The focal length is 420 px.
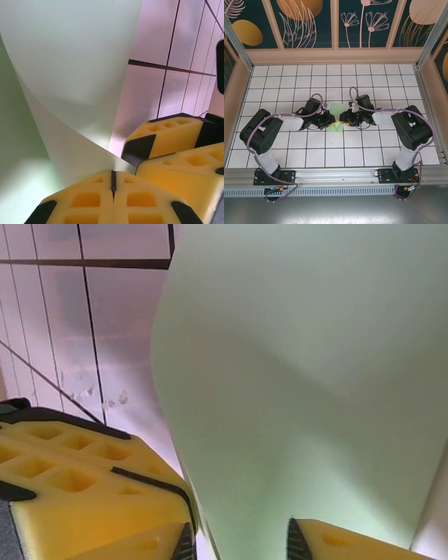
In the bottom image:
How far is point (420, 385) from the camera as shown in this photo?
86mm

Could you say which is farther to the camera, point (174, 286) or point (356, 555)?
point (174, 286)

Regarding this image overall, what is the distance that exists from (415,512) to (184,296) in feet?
0.344

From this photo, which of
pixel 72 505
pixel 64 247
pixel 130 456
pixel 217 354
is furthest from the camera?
pixel 64 247

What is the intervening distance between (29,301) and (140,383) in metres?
0.210

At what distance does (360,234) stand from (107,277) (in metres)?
0.148

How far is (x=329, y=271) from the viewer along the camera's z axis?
98mm

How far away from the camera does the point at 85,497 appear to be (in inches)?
3.82

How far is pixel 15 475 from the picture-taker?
0.101 meters

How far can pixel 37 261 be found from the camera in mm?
308

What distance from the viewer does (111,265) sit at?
0.201m

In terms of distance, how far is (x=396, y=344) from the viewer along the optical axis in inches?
3.48

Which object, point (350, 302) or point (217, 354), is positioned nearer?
point (350, 302)

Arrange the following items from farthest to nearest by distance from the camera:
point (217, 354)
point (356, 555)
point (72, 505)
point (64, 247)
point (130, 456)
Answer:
1. point (64, 247)
2. point (217, 354)
3. point (130, 456)
4. point (72, 505)
5. point (356, 555)

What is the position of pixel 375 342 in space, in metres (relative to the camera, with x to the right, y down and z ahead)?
(0.034, -0.011, 0.093)

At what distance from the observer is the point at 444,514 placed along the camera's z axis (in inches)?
3.48

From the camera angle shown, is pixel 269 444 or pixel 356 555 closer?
pixel 356 555

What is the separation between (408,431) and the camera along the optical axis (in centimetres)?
9.1

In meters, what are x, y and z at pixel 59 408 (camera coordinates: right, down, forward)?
(-0.139, 0.013, 0.355)

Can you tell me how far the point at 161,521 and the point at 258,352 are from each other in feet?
0.185

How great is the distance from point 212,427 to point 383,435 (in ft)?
0.240

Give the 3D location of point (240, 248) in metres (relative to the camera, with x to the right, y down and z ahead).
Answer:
(0.005, -0.042, 0.123)
